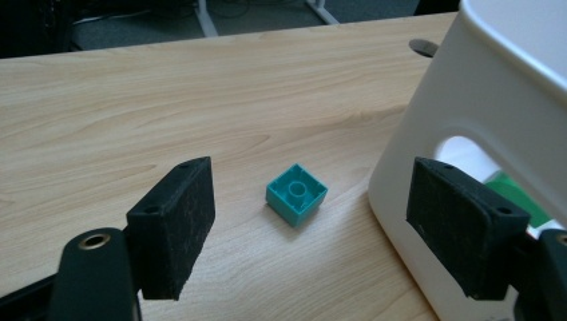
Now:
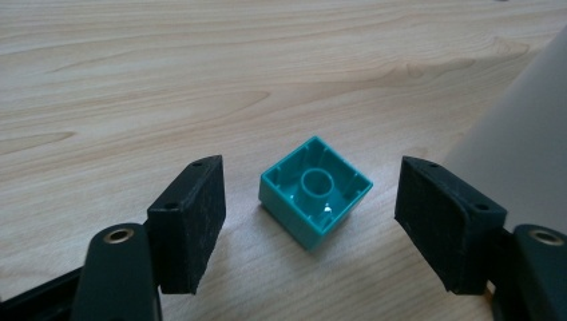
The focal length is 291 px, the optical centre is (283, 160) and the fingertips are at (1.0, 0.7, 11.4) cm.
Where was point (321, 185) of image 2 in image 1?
[299, 190]
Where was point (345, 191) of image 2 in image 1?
[313, 193]
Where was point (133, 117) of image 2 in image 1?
[187, 154]
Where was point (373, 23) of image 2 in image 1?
[339, 82]
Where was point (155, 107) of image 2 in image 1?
[200, 148]
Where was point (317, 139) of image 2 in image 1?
[297, 165]
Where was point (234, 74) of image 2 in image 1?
[246, 124]
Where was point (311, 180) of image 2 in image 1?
[294, 187]
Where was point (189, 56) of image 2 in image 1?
[217, 113]
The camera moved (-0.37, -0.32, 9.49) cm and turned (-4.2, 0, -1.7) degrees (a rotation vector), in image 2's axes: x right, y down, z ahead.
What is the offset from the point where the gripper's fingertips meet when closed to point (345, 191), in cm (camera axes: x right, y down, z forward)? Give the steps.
Same point in image 1: (313, 193)
Lens distortion: small
Corrected for the turn = (313, 193) rotated by (4.2, 0, 1.7) degrees = (312, 172)
Disparity in x = 312 - 345 = -33 px
Pixels from centre = 312 - 283 = 29 px
Depth = (focal length * move right - pixels from centre * move ahead) / disparity = (291 * (-0.37) - 29 * 9.49) / (-33) = (-107.67 - 275.21) / (-33) = -382.88 / (-33) = 11.6 cm
Right of the camera = (x - centre x) * depth / focal length = (345 - 283) * 11.6 / 291 = 2.5 cm
Down from the camera = (y - centre y) * depth / focal length = (191 - 160) * 11.6 / 291 = 1.2 cm
Offset = (right, down, depth) - fingertips = (2.5, 1.2, 11.6) - (1.0, 0.7, 11.4) = (1.5, 0.5, 0.2) cm
Between the fingers? yes
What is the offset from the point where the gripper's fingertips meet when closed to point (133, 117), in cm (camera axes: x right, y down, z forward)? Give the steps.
Same point in image 1: (187, 154)
Lens distortion: small
Corrected for the turn = (187, 154) rotated by (4.2, 0, 1.7) degrees = (187, 130)
Disparity in x = 187 - 133 = 54 px
Pixels from centre = 187 - 283 = -96 px
Depth = (focal length * move right - pixels from centre * move ahead) / disparity = (291 * (-0.37) - (-96) * 9.49) / 54 = (-107.67 - (-911.04)) / 54 = 803.37 / 54 = 14.9 cm
Right of the camera ≈ -7.8 cm
Down from the camera ≈ -2.3 cm
Offset = (right, down, depth) - fingertips = (-7.8, -2.3, 14.9) - (1.0, 0.7, 11.4) = (-8.8, -3.0, 3.5) cm
Between the fingers? no
